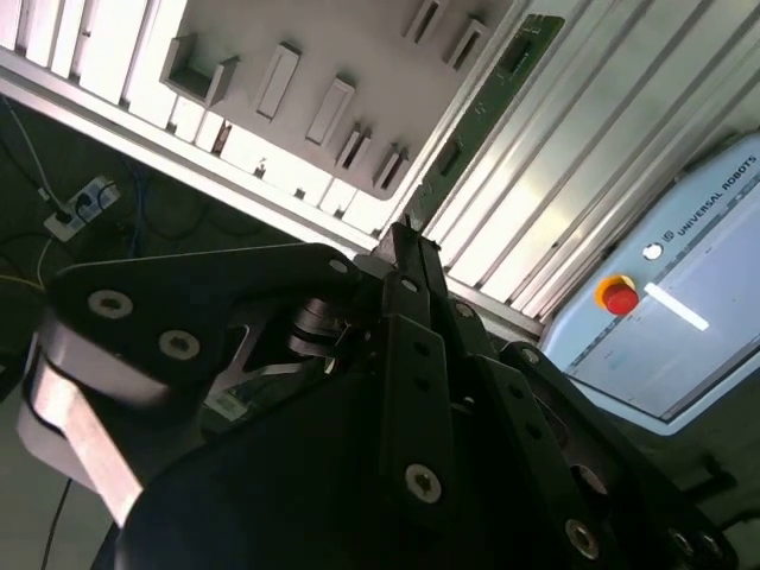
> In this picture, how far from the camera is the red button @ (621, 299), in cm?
Approximately 42.7 centimeters.
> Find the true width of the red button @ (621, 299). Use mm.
It measures about 28 millimeters.
